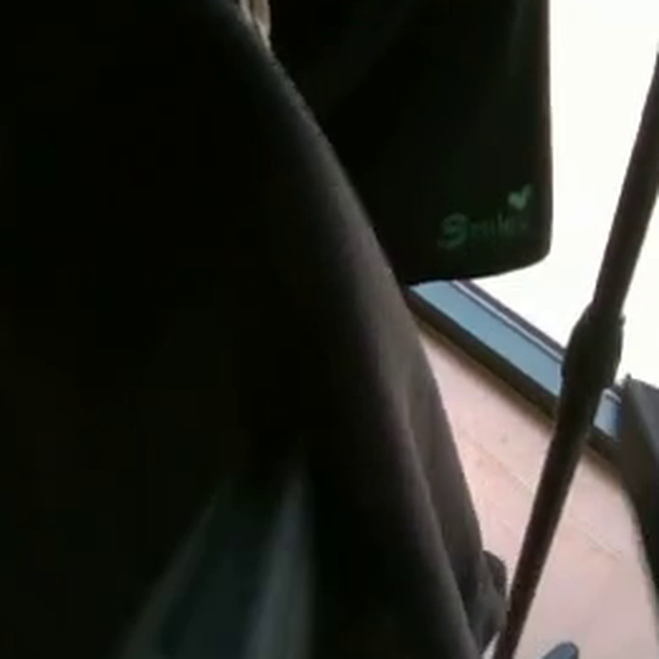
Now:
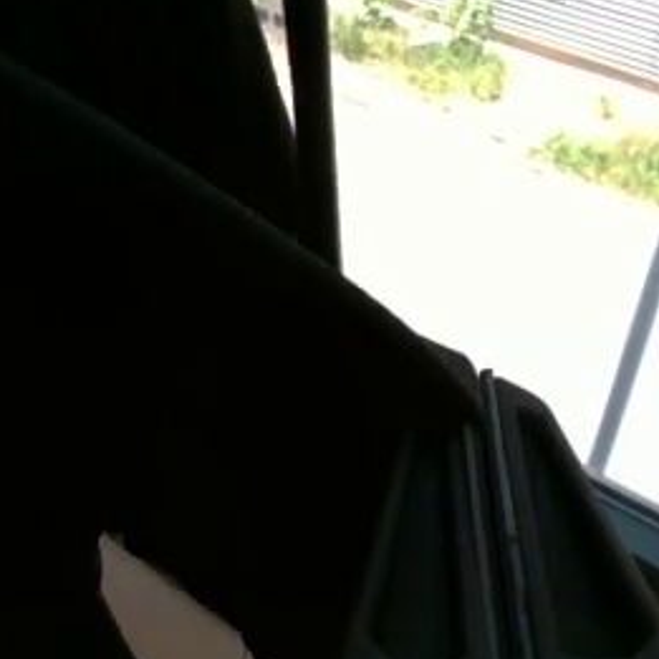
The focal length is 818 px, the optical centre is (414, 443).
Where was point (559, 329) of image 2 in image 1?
out of view
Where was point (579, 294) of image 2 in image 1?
out of view
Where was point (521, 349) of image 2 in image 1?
out of view
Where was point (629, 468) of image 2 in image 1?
out of view
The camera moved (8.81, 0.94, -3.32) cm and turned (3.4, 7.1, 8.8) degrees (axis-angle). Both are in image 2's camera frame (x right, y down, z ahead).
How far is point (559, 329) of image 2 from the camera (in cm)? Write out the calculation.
Match in image 1: out of view, so can't triangulate
Depth ≈ 143.0 cm
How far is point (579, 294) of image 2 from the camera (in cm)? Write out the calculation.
Match in image 1: out of view, so can't triangulate
Depth ≈ 135.8 cm
